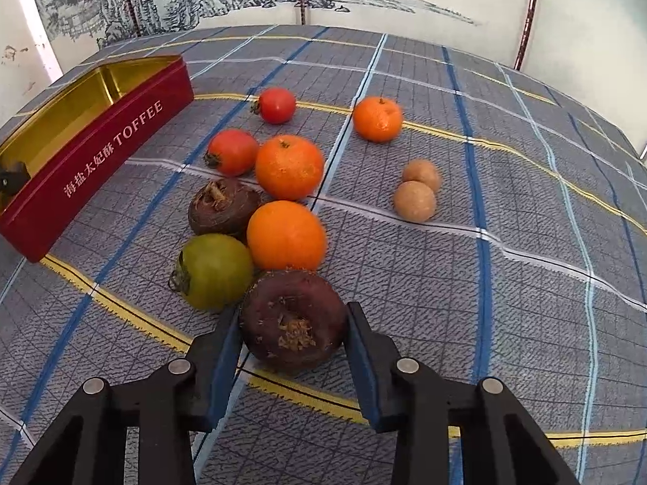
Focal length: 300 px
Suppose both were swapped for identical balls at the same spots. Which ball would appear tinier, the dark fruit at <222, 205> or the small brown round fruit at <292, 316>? The dark fruit.
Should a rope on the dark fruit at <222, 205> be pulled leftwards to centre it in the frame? No.
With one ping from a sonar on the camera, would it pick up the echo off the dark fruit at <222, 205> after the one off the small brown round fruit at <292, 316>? Yes.
